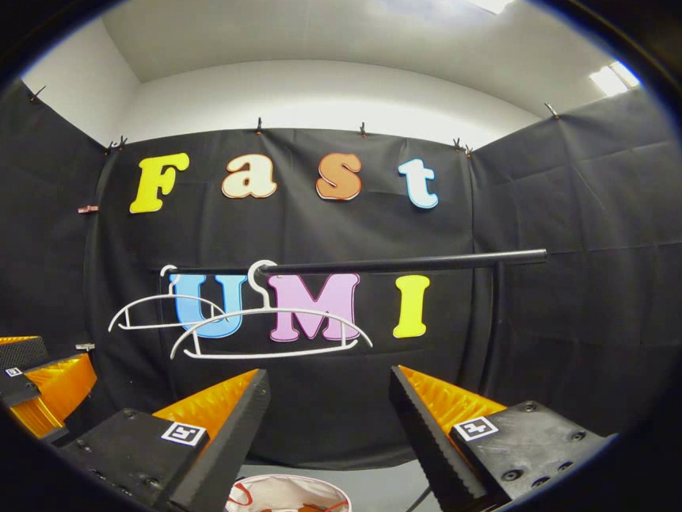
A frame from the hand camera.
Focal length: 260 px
Input: what depth is pixel (377, 105) at
In m, please. Format: JSON
Output: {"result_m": 1.57}
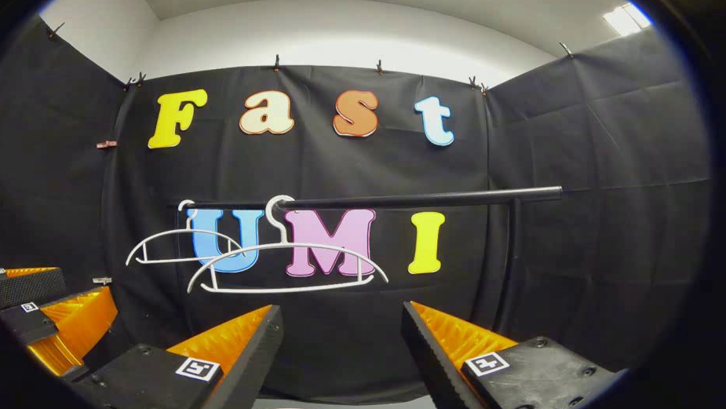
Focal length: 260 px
Input: what depth is pixel (230, 60) at
In m, please. Format: JSON
Output: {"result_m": 1.07}
